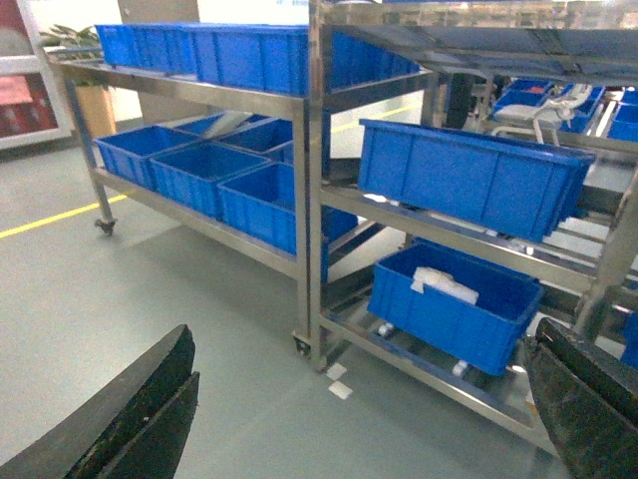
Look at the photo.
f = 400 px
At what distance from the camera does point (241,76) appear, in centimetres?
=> 113.4 centimetres.
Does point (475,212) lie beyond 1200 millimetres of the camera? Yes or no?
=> No.
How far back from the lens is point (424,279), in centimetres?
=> 110.1 centimetres.
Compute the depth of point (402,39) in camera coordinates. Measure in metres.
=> 0.918 metres.
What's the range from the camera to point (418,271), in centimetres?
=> 110.7 centimetres.
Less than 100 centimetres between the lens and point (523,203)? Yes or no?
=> Yes.
